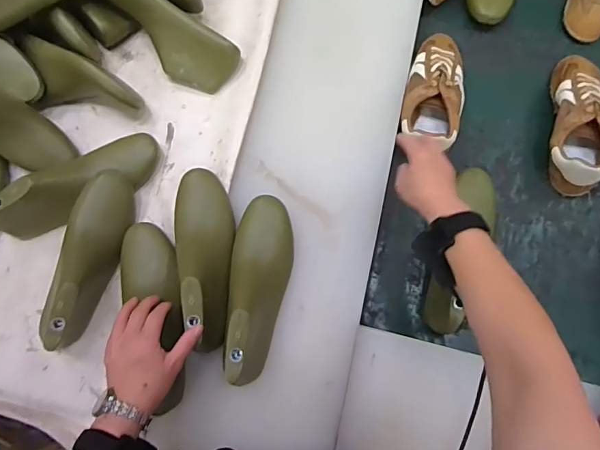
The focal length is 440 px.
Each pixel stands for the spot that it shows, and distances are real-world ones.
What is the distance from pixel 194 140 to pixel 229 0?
268 mm

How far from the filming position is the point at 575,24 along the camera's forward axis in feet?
2.45

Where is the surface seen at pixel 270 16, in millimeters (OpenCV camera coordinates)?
(-49, -347, 720)

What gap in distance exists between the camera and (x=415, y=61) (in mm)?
700

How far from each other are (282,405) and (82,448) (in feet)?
0.80

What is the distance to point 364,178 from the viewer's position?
660 millimetres

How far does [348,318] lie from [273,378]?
5.11 inches

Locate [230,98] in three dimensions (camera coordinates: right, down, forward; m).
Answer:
(-0.112, -0.202, 0.693)

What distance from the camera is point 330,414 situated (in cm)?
57.9

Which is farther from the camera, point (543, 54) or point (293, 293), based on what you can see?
point (543, 54)

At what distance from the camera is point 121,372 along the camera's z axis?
0.49 metres

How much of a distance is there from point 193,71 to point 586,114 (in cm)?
59.5

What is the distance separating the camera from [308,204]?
25.58 inches

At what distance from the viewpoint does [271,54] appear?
0.71m

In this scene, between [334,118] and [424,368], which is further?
[334,118]

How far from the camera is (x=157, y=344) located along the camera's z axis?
50.0 centimetres

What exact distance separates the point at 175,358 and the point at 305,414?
193 mm

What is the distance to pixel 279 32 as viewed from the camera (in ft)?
2.36

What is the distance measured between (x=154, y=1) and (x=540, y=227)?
2.248ft

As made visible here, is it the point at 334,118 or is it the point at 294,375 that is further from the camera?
the point at 334,118

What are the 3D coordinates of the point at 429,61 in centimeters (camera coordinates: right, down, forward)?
(20.3, -25.8, 68.7)
